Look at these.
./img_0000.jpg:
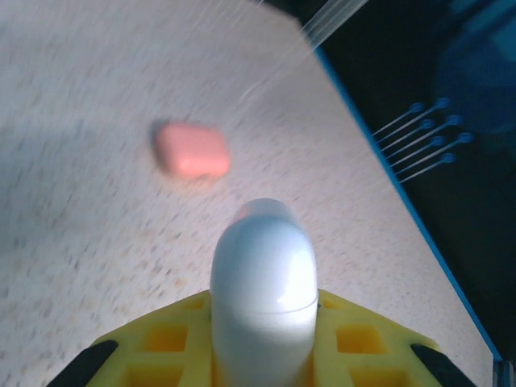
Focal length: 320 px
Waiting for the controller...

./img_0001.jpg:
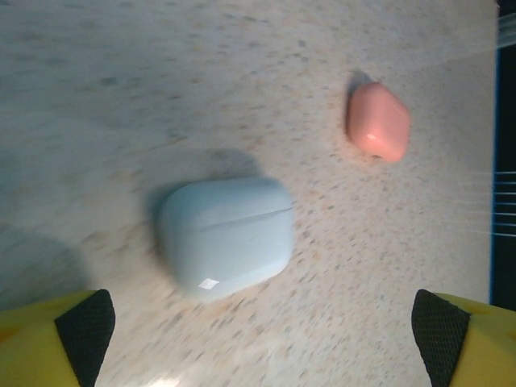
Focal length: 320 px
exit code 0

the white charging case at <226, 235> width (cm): 5.7
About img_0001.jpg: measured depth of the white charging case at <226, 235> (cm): 11.3
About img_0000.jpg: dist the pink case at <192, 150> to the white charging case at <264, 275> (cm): 18.7
